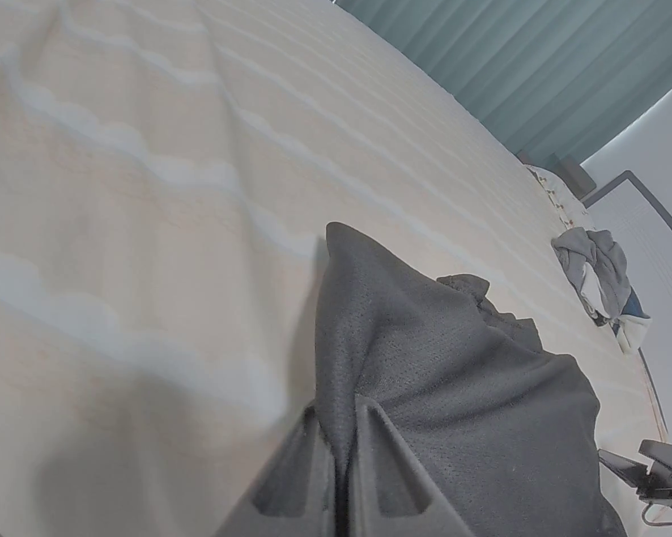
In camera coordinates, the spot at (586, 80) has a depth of 1.08 m.
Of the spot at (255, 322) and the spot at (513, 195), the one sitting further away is the spot at (513, 195).
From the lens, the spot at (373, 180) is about 0.22 m away.
